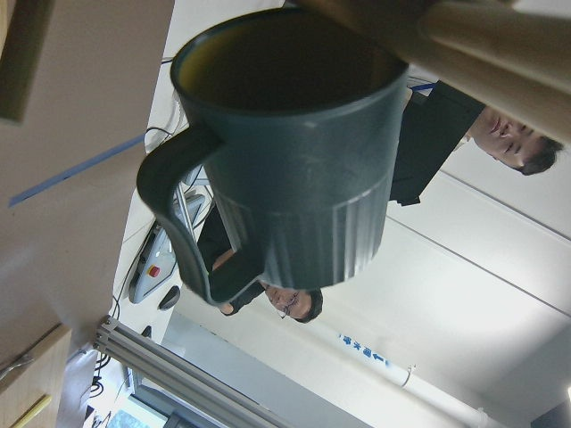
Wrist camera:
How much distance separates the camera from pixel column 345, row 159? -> 5.4 inches
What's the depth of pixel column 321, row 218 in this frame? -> 6.1 inches
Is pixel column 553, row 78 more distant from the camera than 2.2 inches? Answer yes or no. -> yes
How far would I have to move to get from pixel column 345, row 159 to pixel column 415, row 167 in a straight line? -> 37.6 inches
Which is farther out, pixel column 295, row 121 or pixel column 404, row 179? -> pixel column 404, row 179
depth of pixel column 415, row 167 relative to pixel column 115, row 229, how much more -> 18.4 inches
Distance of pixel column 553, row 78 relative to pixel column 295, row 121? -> 2.6 inches
